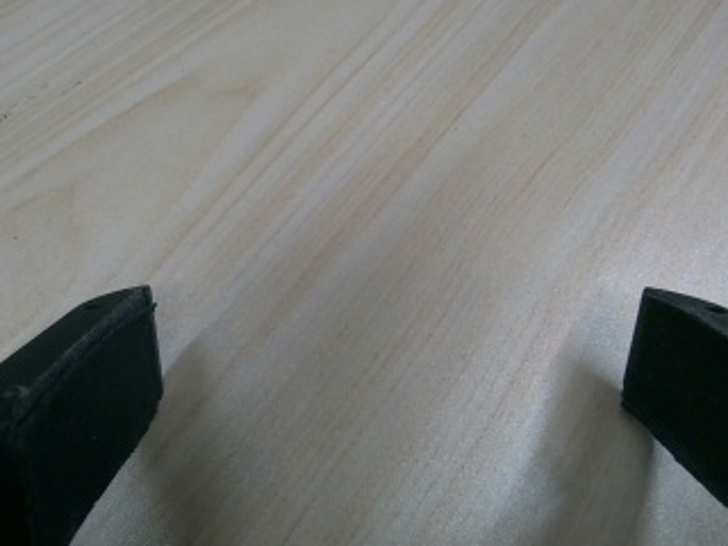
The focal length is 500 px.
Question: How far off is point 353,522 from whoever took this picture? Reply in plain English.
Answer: 9 cm or so.

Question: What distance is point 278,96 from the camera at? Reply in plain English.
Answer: Around 14 cm.

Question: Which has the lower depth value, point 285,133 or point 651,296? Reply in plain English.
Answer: The nearer one is point 651,296.

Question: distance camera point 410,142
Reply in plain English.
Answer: Maybe 13 cm.

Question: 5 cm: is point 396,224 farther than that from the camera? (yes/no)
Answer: yes

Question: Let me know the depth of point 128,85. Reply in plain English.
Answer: Approximately 14 cm.

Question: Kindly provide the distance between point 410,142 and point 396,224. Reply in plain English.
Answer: I'd say 3 cm.

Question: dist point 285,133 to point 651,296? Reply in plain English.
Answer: Close to 10 cm.

